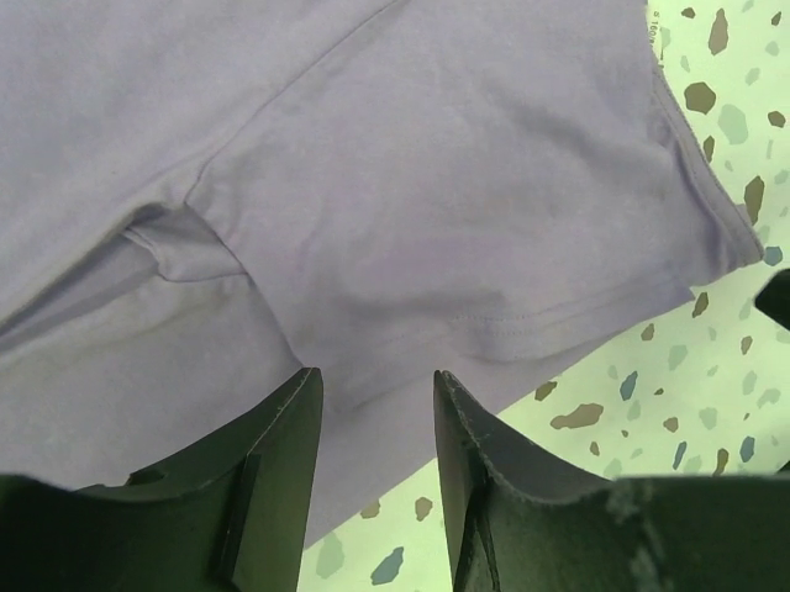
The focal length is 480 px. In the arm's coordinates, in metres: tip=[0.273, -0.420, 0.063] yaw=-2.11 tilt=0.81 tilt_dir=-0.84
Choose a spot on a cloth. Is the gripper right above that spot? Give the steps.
Cloth: at (385, 165)
Going straight down, the gripper lands at: (344, 350)
Error right in the picture ≈ 0.017 m
Error up in the picture ≈ 0.074 m
Picture right, in the arm's axes = (cos(yaw), sin(yaw)) = (cos(-2.11), sin(-2.11)) = (-0.513, -0.858)
Picture up, in the arm's axes = (-sin(yaw), cos(yaw)) = (0.858, -0.513)
Move = error right × picture right + error up × picture up = 0.017 × (-0.513, -0.858) + 0.074 × (0.858, -0.513) = (0.055, -0.053) m
New position = tip + move = (0.273, -0.420) + (0.055, -0.053) = (0.328, -0.473) m
Length of the move = √(0.055² + (-0.053)²) = 0.076 m
Lined up (within 0.02 m)? 0.076 ≥ 0.02, so no
